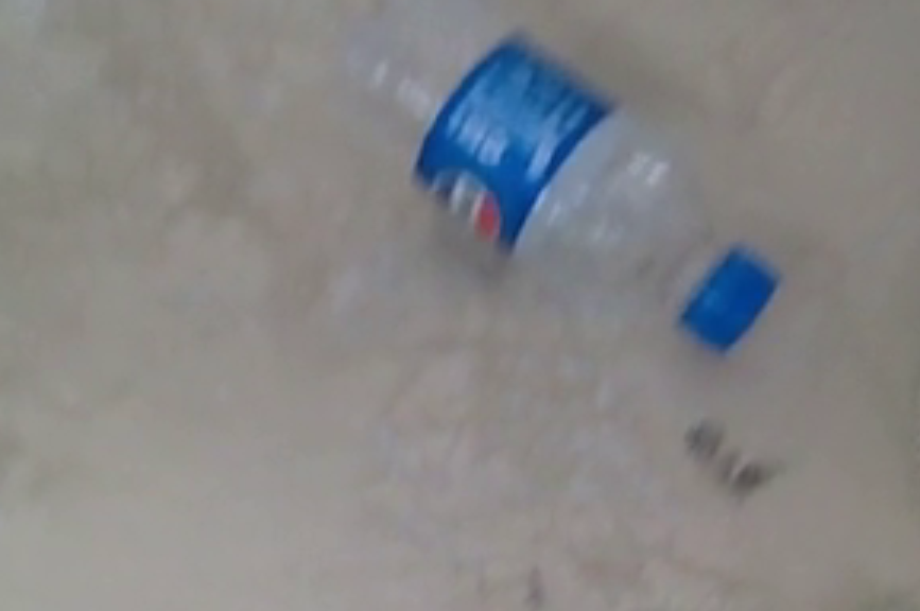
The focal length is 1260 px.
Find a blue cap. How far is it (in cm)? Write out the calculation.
Location: (736, 291)
Edge pixels: (699, 339), (762, 260)
Size in the image = √((762 − 699)² + (339 − 260)²) = 101 px
True size ≈ 3.1 cm
Distance = focal length × true size ÷ size in the image = 1260 × 3.1 ÷ 101 = 38.7 cm
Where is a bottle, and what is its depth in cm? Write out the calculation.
Location: (530, 157)
Edge pixels: (366, 29), (749, 330)
Size in the image = √((749 − 366)² + (330 − 29)²) = 487 px
True size ≈ 15.3 cm
Distance = focal length × true size ÷ size in the image = 1260 × 15.3 ÷ 487 = 39.6 cm
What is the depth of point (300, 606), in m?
0.397
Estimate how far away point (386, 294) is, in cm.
42.5
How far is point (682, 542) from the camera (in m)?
0.393
